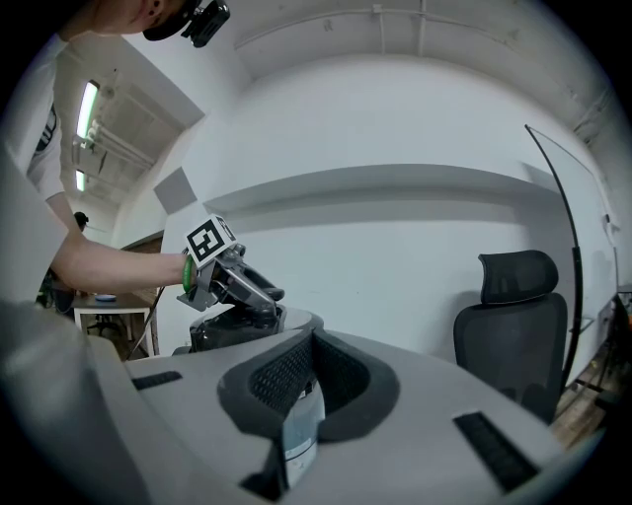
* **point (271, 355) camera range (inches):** 2.8
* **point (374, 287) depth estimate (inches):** 20.7
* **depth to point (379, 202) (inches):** 22.6
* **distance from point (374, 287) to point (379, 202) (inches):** 13.7
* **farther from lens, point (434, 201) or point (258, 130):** point (258, 130)
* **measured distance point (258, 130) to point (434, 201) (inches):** 34.8
